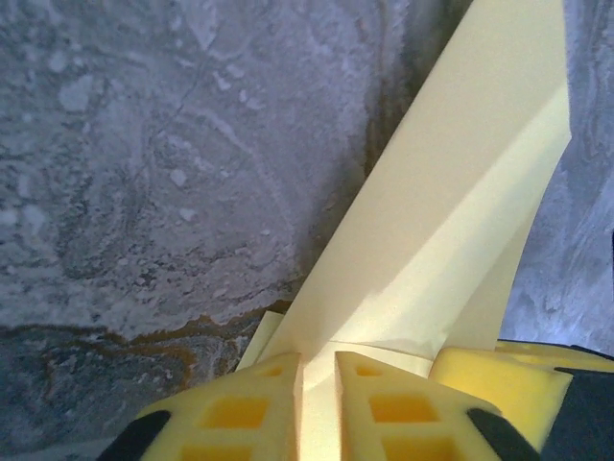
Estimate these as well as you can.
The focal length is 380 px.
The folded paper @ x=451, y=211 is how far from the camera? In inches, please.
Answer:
4.1
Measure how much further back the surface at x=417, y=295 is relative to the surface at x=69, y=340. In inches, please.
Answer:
1.9
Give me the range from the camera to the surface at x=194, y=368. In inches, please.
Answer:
3.2
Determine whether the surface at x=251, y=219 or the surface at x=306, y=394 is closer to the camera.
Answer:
surface at x=251, y=219
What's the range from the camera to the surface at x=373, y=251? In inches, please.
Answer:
3.7
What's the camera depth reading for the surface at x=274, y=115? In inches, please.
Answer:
2.7
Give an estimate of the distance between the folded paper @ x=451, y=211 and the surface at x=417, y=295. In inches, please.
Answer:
1.0
